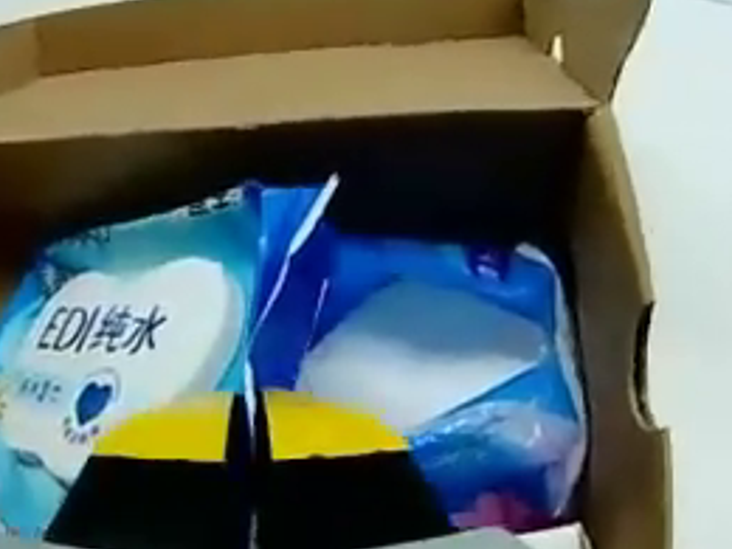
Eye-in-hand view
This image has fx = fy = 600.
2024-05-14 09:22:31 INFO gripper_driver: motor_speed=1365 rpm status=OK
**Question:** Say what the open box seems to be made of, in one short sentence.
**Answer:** It seems to be made of cardboard.

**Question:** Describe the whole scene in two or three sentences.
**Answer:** An open box holds soft plastic packs, one light blue with a white heart-shaped area and another in a deeper blue. Black and yellow gripper fingers reach in from the bottom of the view. The surface beside the box is white.

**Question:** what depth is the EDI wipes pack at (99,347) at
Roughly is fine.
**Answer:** 166 millimetres

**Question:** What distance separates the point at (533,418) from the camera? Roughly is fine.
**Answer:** 144 millimetres

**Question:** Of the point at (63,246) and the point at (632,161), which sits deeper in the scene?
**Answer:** the point at (632,161)

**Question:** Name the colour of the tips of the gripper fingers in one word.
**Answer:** Yellow

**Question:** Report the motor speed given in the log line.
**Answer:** 1365 rpm

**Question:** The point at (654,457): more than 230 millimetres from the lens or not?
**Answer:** nope

